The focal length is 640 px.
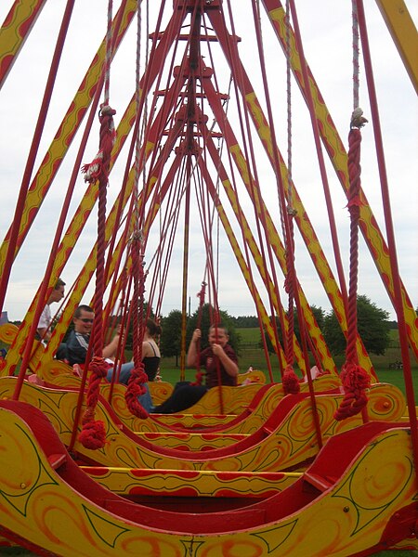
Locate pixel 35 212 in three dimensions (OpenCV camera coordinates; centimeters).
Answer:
(-140, -54, 514)

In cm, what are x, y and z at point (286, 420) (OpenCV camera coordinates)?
(39, 71, 320)

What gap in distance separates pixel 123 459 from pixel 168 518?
4.22ft

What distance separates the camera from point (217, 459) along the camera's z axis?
127 inches

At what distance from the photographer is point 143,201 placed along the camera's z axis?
351 centimetres

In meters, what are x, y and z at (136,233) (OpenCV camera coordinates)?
(-0.37, -0.23, 3.24)

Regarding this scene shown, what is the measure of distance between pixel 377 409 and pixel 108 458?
1.53 metres

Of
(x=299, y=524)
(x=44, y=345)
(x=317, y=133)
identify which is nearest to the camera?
(x=299, y=524)

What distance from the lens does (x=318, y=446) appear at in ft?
10.5

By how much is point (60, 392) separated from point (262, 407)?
5.73 ft

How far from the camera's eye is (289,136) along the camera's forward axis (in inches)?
125

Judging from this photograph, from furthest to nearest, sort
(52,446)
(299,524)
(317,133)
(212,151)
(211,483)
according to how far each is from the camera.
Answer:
1. (212,151)
2. (317,133)
3. (211,483)
4. (52,446)
5. (299,524)

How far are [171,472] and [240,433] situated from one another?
1.94m

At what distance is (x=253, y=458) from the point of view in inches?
128

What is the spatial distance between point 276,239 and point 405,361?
568 centimetres

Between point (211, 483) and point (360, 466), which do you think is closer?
point (360, 466)

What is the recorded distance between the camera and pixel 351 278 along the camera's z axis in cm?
195

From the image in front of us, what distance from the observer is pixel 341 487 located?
5.95ft

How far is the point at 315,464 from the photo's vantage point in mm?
2246

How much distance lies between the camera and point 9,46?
3.35 metres

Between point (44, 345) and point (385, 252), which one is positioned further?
point (44, 345)

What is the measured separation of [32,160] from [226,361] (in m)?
4.01
